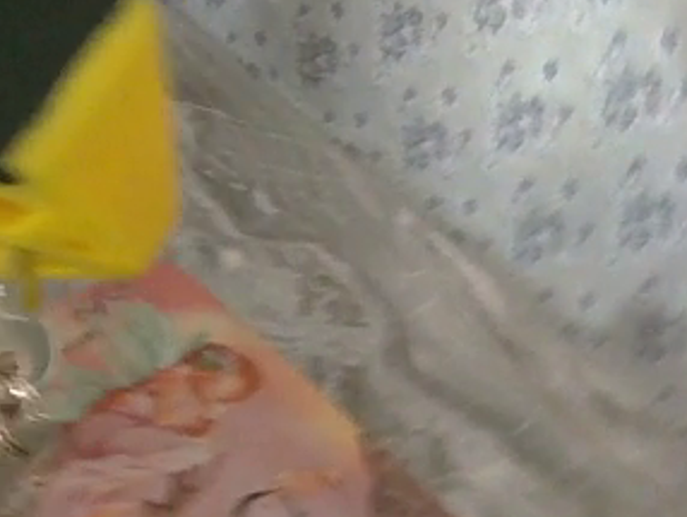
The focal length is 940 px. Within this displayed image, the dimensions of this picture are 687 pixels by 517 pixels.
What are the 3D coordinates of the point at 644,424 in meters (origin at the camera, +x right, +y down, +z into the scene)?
(0.211, 0.116, 0.642)

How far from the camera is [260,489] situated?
38.4cm

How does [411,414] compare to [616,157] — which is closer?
[411,414]

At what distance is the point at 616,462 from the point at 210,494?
327 mm

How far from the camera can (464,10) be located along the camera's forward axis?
67.9cm

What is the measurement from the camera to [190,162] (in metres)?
0.67

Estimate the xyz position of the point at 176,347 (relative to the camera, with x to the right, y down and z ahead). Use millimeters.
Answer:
(-73, 39, 421)

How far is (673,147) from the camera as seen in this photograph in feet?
2.03

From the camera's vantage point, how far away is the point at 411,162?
2.449 ft

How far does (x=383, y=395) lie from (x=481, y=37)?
0.910 ft

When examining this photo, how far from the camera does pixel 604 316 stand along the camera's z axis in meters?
0.69

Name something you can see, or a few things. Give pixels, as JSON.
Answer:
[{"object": "silvery key", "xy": [1, 397]}]

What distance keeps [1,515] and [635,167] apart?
46.8 cm

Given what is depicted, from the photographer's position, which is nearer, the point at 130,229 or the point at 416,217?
the point at 130,229

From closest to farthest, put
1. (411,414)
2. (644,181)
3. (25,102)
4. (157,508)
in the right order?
(25,102), (157,508), (411,414), (644,181)

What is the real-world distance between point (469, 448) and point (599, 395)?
13.3 centimetres

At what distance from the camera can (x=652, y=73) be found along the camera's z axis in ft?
2.01

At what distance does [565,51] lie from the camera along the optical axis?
0.64 metres
